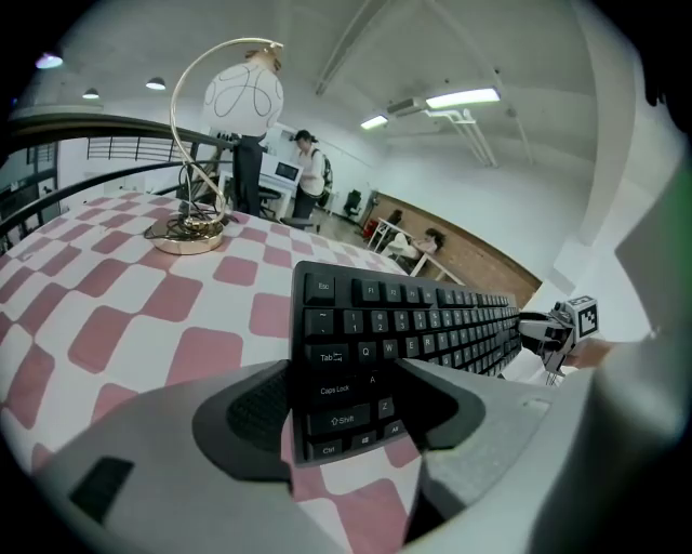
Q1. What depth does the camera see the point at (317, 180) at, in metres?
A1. 2.07 m

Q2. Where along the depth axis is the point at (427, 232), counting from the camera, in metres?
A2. 3.02 m

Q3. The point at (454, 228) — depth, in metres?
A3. 2.83 m

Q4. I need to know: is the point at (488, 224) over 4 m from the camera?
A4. nope

